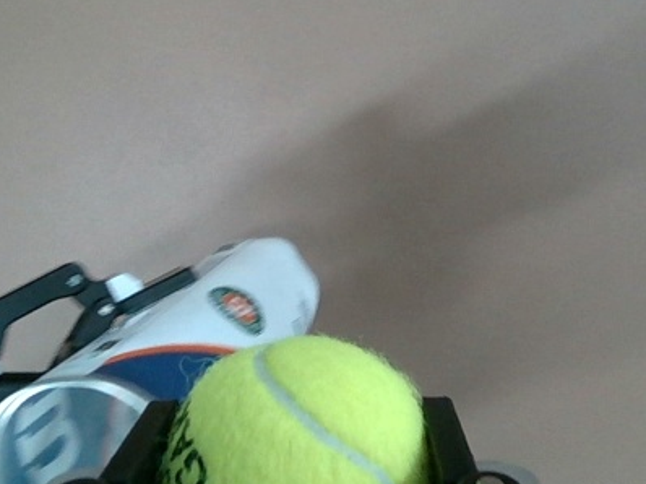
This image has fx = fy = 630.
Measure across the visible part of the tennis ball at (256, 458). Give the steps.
Real span ≈ 5.4 cm
Edges: (164, 458), (427, 458)
Span in pixels = 427 - 164 = 263 px
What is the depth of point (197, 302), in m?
0.224
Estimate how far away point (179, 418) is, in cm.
13.8
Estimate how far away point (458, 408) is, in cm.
49.0
